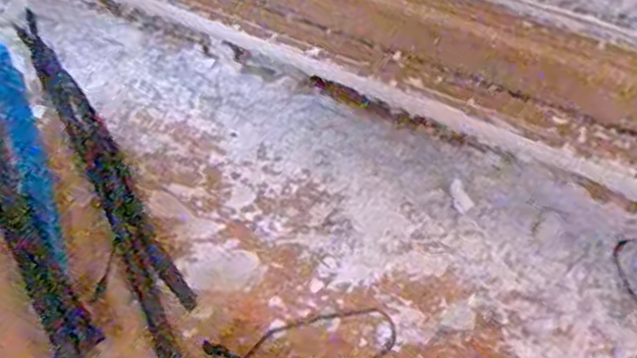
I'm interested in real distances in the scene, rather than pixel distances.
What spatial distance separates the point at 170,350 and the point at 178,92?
20.3 centimetres

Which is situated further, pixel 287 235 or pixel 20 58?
pixel 20 58

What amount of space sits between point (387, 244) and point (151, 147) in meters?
0.18

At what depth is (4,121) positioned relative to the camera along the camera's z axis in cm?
51.5

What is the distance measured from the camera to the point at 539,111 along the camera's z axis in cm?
45.0

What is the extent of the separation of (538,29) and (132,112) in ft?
0.97

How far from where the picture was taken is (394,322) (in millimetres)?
418

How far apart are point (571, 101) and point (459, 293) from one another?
0.14 meters

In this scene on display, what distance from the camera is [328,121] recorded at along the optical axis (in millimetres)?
505

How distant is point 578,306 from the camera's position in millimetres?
424

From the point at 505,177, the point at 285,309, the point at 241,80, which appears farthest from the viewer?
the point at 241,80

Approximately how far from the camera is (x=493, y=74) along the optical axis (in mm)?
471

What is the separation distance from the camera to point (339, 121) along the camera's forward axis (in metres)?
0.51

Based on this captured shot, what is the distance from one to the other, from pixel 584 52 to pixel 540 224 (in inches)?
4.76

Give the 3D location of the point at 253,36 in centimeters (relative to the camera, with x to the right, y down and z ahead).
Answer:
(-4.6, -10.1, 49.9)

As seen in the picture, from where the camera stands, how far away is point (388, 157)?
1.591ft

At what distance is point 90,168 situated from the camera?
0.49m

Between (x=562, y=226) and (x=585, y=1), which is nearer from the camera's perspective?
(x=562, y=226)

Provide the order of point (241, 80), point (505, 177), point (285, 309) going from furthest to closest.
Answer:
point (241, 80) > point (505, 177) > point (285, 309)

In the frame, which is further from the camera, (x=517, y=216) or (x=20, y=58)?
(x=20, y=58)

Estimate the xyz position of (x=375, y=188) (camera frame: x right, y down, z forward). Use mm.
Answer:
(37, 6, 470)

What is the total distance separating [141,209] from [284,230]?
0.313 feet

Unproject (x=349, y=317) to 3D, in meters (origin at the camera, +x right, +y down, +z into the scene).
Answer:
(0.018, 0.080, 0.420)
